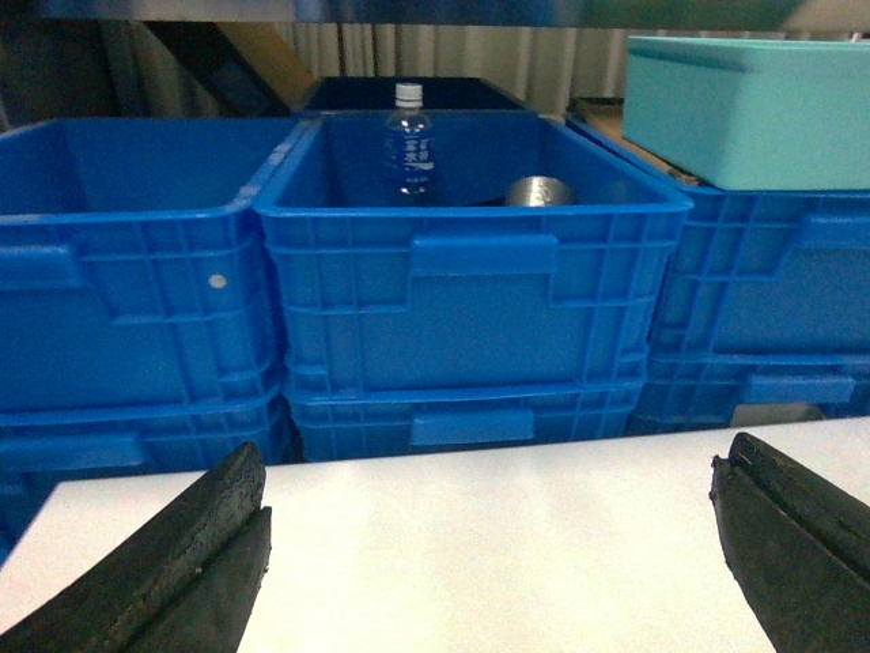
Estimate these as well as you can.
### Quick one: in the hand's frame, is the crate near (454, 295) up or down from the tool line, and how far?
Down: 0.112 m.

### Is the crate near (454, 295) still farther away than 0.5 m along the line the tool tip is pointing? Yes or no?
No.

